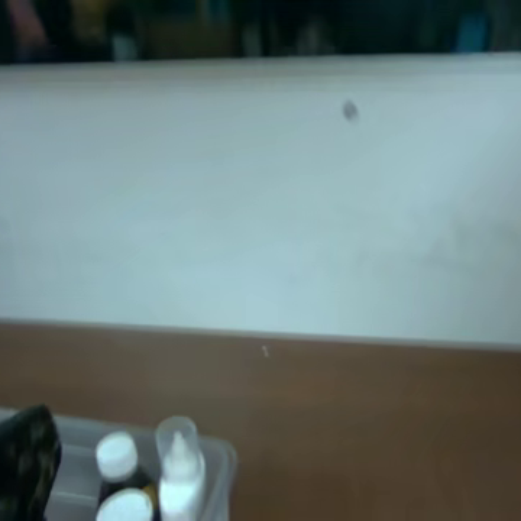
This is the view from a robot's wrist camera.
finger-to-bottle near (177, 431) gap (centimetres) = 28.8
